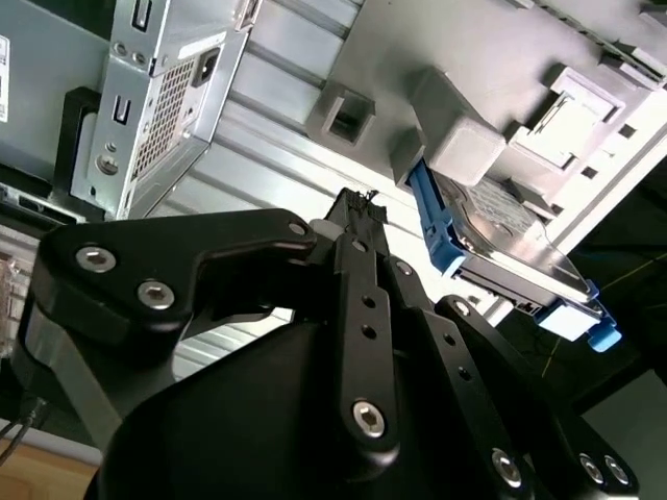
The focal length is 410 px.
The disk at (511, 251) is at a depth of 22 centimeters.
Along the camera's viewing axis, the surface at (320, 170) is 35 centimeters out.
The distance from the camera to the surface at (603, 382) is 153 centimeters.
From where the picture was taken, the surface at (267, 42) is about 30 centimeters away.
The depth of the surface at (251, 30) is 29 centimeters.
